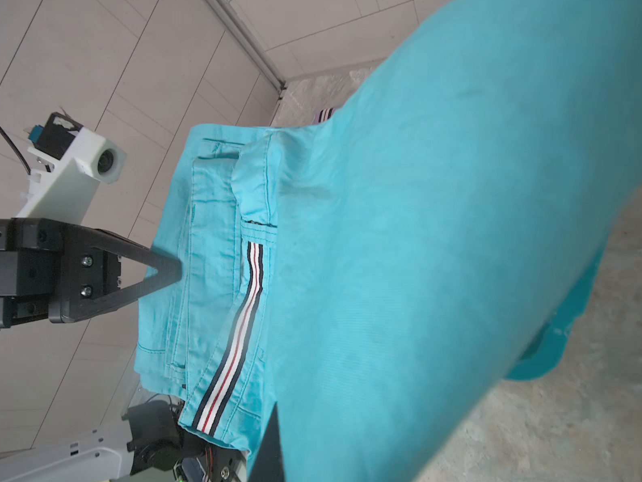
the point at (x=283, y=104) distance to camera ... 0.736 m
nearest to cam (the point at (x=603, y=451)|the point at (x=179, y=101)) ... The point at (x=603, y=451)
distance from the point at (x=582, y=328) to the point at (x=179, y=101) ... 0.794 m
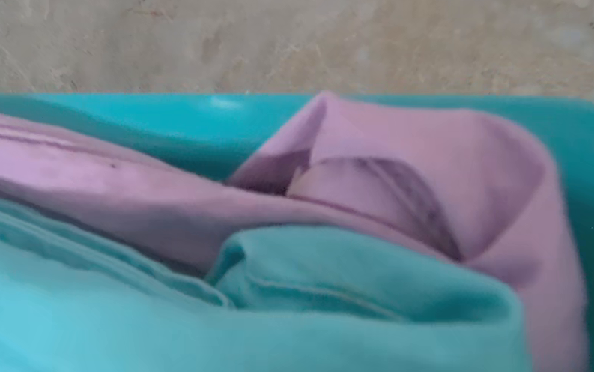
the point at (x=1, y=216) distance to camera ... 0.114 m
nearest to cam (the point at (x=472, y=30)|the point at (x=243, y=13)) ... The point at (x=472, y=30)
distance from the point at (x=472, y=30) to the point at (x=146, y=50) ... 0.165 m
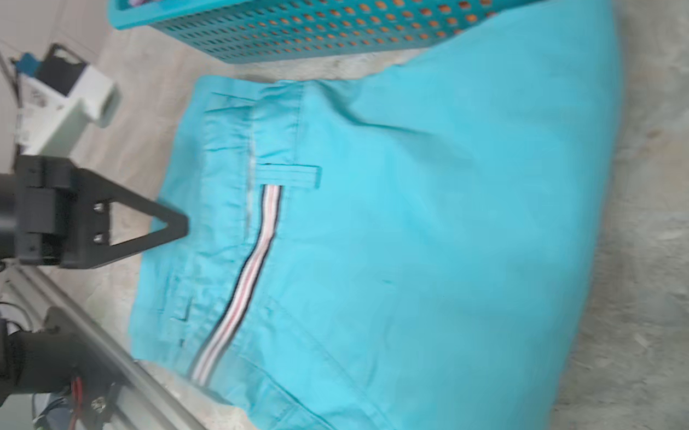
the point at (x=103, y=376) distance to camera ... 0.362 m
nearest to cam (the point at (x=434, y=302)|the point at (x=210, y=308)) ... The point at (x=434, y=302)
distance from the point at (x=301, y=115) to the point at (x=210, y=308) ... 0.154 m
